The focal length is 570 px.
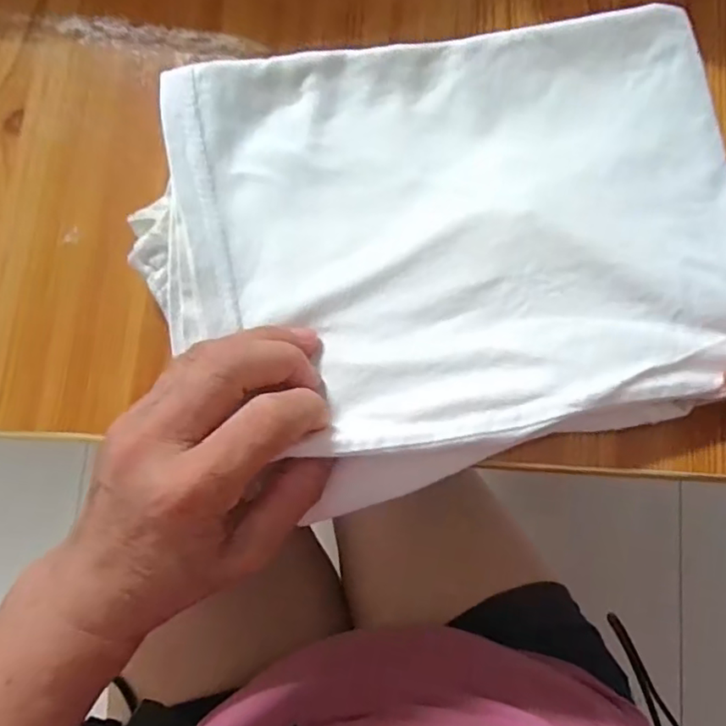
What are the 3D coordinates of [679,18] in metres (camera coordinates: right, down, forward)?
(0.156, -0.165, 0.274)

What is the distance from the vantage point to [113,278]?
0.945ft

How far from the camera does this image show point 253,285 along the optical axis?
10.65 inches

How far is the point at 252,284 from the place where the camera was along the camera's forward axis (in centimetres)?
27.1

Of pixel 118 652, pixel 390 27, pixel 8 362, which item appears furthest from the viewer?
pixel 390 27

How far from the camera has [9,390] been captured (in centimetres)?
27.5

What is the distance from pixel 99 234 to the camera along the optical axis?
29.7 centimetres

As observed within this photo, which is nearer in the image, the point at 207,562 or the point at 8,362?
the point at 207,562

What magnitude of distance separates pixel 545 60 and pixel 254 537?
256 millimetres

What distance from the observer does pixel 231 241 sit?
27.5 cm

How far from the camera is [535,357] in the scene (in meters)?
0.23

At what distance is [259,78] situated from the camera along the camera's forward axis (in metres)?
0.29

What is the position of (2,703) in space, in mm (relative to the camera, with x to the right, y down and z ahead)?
(-126, 124, 218)

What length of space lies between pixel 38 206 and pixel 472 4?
0.23m

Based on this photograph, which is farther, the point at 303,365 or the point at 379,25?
the point at 379,25

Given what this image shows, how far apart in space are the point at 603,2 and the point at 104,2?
0.25 m

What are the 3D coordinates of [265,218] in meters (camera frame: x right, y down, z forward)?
(-0.039, -0.063, 0.281)

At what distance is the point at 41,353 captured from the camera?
0.28 meters

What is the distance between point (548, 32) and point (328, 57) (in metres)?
0.10

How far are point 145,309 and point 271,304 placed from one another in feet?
0.19

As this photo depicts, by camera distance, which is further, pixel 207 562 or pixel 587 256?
pixel 587 256

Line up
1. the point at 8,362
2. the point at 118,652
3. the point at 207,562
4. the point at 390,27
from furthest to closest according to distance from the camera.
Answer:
1. the point at 390,27
2. the point at 8,362
3. the point at 118,652
4. the point at 207,562

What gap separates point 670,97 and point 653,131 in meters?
0.02
